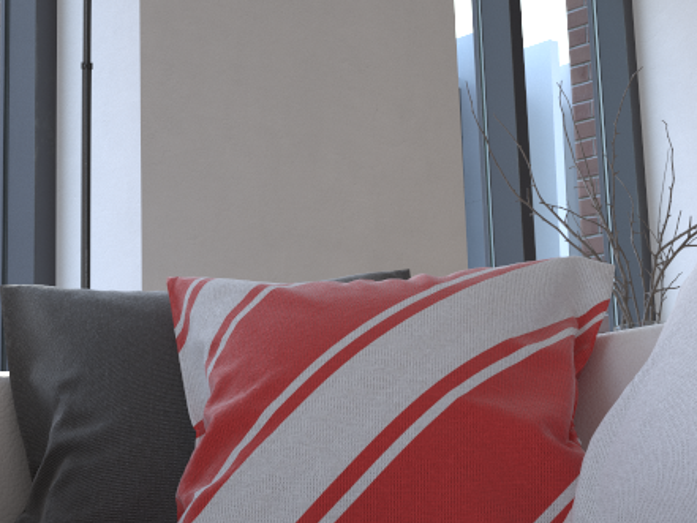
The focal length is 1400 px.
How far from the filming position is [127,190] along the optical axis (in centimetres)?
306

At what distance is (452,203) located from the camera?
366 cm

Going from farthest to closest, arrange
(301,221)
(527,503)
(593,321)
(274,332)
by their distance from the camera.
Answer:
(301,221), (593,321), (274,332), (527,503)

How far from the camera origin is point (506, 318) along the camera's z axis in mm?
1493

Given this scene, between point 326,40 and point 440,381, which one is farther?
point 326,40

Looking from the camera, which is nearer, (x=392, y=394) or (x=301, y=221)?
(x=392, y=394)

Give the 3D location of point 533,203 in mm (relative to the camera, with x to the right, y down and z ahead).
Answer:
(614, -194, 4615)

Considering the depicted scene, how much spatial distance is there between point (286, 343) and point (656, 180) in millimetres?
3560

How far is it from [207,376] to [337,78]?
79.4 inches

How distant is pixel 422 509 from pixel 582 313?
38 centimetres

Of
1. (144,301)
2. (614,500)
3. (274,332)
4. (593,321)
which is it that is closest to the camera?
(614,500)

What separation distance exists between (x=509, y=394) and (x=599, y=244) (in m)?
3.49

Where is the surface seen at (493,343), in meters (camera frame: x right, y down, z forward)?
(0.15, 0.09, 1.45)

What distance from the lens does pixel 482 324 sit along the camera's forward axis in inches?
57.9

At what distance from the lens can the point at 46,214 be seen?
3.25 meters

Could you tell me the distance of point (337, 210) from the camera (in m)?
3.38

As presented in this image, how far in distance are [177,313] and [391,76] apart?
2.02 meters

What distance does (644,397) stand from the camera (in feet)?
4.00

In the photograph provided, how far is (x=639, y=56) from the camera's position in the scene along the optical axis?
4921 millimetres

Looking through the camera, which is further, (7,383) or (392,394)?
(7,383)

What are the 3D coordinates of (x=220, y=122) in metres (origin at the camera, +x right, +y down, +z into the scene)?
(-0.29, -0.31, 3.19)

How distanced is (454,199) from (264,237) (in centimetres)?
66

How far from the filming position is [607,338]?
1588 millimetres
